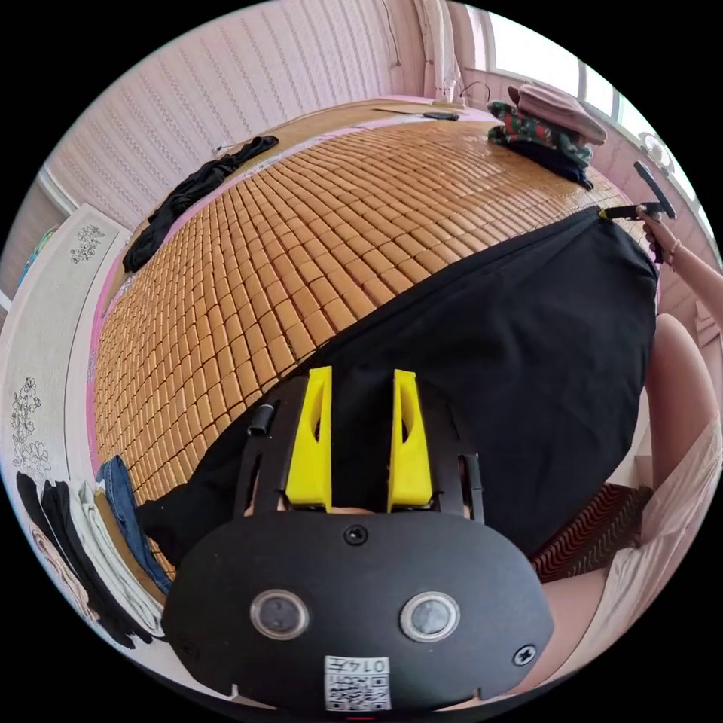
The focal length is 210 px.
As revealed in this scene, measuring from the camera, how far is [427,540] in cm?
4.4

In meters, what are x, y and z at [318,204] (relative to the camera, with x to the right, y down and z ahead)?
(-0.083, -0.290, 0.302)

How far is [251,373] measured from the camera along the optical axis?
0.722 feet

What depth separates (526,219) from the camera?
0.242 m

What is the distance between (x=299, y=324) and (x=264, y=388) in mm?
81

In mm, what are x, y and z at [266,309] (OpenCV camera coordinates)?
(-123, -74, 243)

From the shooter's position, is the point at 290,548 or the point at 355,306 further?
the point at 355,306

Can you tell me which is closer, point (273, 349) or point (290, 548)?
point (290, 548)

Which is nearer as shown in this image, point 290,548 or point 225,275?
point 290,548

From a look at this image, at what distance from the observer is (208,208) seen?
0.403 meters

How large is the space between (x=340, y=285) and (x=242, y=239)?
0.241 meters

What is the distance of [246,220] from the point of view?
0.322 m

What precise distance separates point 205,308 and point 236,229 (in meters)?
0.191

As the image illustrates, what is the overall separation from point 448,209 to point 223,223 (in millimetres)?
465

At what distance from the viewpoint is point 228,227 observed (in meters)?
0.334

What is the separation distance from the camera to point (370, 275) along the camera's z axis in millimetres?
237

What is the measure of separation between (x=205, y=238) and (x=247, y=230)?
0.143 m

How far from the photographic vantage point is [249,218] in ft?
1.058

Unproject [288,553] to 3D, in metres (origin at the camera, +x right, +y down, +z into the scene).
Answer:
(-0.020, 0.048, 0.040)

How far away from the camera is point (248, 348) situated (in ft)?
0.767

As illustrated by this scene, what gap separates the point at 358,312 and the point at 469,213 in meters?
0.253
